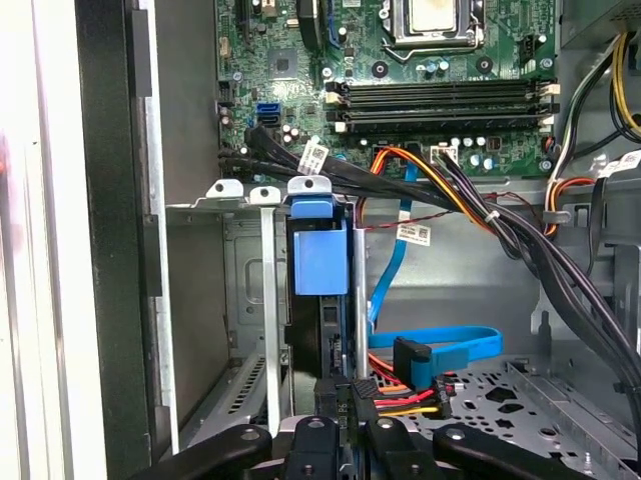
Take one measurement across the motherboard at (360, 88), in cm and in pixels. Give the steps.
Physical size: about 23.9 cm
Opposite edges: (217, 88), (558, 88)
Size in the image = 558 - 217 = 341 px
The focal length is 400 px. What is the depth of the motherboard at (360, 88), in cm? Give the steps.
Depth = focal length * physical size / size in the image = 400 * 23.9 / 341 = 28.0 cm
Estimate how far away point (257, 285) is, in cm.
31.9
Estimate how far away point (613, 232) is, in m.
0.227
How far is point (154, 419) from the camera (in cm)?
15.6
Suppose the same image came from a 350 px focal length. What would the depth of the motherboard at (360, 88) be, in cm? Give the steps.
Depth = focal length * physical size / size in the image = 350 * 23.9 / 341 = 24.5 cm
